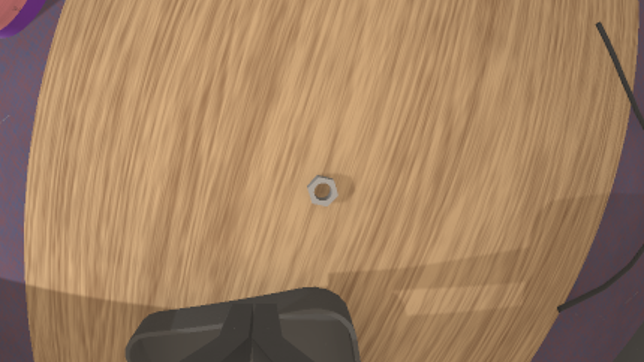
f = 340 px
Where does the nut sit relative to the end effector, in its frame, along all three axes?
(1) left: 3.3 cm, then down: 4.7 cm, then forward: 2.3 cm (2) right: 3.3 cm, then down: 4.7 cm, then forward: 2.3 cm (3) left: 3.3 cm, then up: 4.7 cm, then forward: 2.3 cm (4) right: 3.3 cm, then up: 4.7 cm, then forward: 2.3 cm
4
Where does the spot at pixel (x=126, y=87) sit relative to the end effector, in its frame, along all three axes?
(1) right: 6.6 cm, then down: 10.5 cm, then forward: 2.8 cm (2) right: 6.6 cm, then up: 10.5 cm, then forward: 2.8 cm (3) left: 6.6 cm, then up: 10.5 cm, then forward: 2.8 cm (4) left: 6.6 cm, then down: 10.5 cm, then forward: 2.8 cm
3
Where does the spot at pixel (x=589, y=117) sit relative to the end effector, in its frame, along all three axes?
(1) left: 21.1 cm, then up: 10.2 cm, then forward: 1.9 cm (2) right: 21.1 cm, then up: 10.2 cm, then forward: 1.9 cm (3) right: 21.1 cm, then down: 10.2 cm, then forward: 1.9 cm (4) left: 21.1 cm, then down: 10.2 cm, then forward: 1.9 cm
2
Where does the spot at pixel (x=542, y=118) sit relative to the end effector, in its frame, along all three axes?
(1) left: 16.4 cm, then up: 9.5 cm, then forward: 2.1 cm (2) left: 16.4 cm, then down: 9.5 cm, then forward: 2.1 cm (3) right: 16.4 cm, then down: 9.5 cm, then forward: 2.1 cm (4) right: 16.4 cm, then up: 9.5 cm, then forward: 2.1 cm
4
